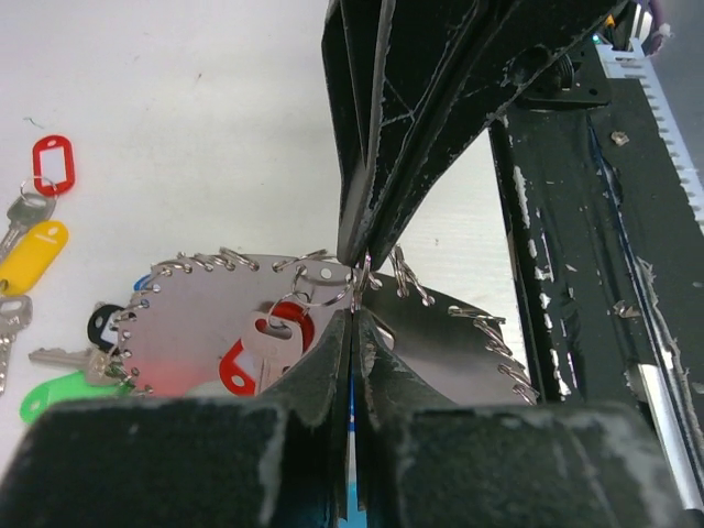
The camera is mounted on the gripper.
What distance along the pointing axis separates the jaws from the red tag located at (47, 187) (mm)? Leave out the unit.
120
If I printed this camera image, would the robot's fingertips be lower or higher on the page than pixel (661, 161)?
lower
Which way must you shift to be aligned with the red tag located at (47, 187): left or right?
left
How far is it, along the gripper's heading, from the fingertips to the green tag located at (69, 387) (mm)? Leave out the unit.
7
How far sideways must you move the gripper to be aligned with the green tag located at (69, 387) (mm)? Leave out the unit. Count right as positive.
-140
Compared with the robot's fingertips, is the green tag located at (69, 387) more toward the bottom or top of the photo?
bottom
